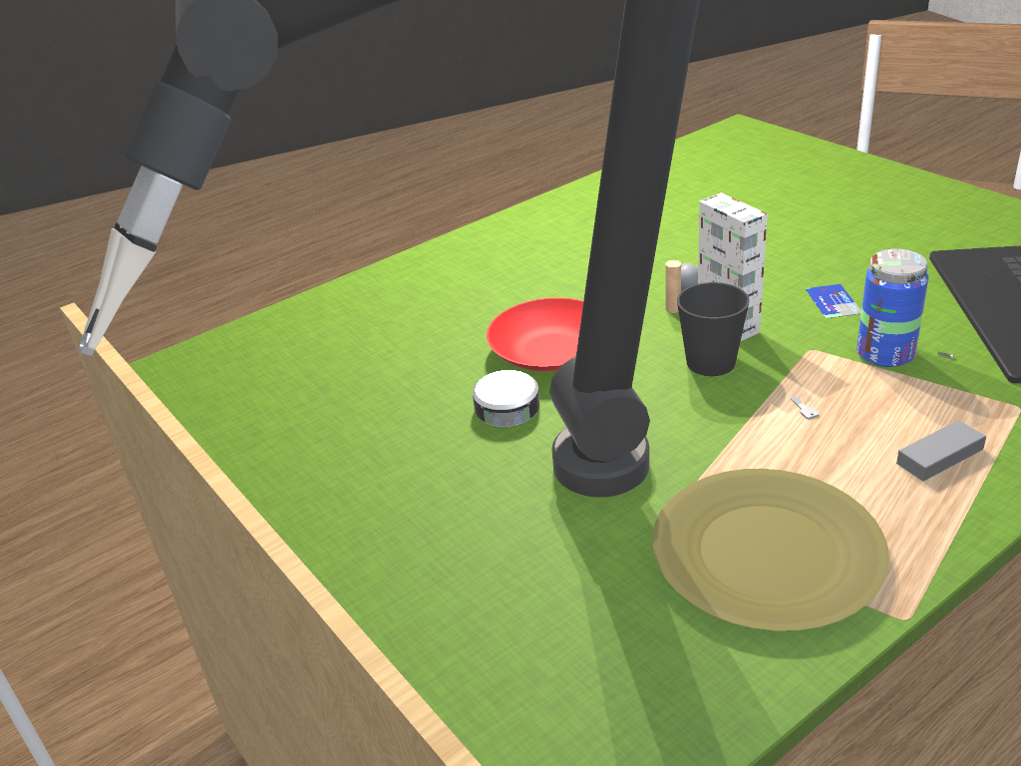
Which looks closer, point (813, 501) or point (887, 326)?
point (813, 501)

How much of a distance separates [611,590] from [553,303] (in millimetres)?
541

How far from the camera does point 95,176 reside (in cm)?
416.0

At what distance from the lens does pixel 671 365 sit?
137.1 centimetres

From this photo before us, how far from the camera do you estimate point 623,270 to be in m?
1.031

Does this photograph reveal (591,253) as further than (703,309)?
No

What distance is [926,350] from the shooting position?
1348 millimetres

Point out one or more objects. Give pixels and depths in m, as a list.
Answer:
- key [804,409]: 1.262 m
- cup [712,334]: 1.294 m

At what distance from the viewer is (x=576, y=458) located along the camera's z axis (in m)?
1.172

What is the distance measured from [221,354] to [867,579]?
948 mm

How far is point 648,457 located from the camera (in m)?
1.179

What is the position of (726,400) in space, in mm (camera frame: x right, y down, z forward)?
(275, 22, 1297)

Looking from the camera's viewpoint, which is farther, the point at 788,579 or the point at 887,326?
the point at 887,326

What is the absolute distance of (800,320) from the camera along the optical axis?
1435 millimetres

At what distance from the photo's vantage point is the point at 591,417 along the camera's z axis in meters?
1.102

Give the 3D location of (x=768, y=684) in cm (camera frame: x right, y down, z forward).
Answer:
(23.7, 27.8, 93.6)

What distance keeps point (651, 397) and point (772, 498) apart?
0.242 meters

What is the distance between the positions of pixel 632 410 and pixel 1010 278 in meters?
0.698
